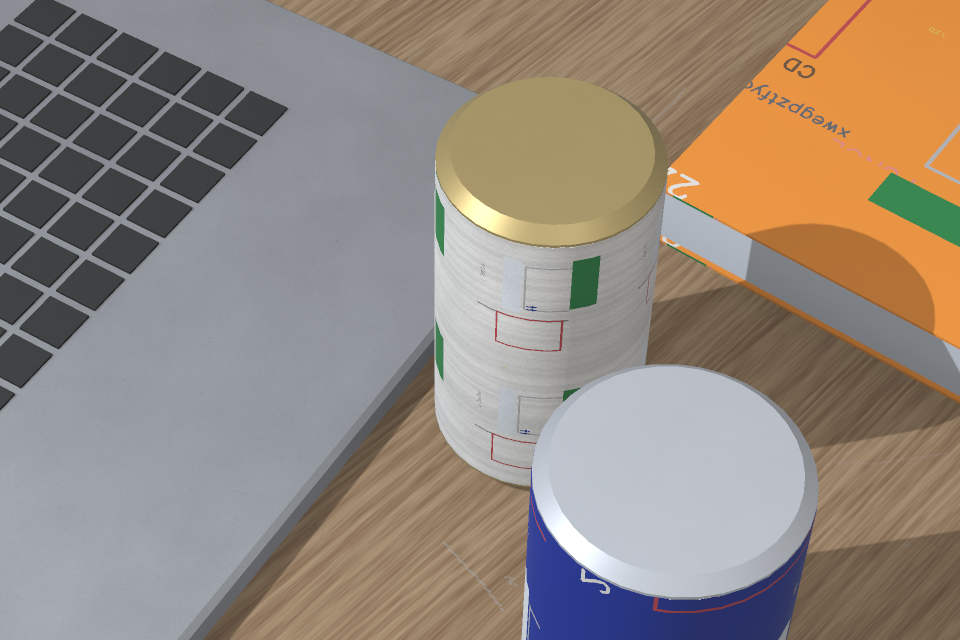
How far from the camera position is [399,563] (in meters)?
0.677

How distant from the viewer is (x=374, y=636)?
660 millimetres

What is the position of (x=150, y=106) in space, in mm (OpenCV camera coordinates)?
(-117, -76, 784)

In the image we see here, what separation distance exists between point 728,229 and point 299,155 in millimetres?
152

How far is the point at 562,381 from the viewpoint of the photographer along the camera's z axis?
0.650m

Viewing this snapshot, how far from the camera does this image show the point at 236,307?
726mm

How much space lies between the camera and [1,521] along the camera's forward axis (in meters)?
0.670

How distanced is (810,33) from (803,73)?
21 millimetres

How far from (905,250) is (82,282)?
0.893 feet

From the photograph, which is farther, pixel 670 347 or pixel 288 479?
pixel 670 347

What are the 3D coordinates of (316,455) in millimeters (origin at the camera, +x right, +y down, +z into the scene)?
(-51, 42, 688)

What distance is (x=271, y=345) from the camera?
0.716m

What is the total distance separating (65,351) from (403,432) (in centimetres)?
11.2

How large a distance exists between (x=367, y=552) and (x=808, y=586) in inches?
5.33

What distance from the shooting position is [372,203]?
75.7cm

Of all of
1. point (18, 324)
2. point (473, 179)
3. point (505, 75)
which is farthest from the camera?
point (505, 75)

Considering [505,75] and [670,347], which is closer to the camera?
[670,347]

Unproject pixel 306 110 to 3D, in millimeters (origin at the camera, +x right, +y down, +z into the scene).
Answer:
(-62, -75, 785)

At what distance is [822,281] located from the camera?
28.62 inches

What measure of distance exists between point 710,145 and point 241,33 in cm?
18.0

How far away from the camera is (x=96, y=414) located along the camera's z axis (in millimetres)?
697

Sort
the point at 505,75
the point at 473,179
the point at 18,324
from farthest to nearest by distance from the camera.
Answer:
the point at 505,75 → the point at 18,324 → the point at 473,179

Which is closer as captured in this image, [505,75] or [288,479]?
[288,479]
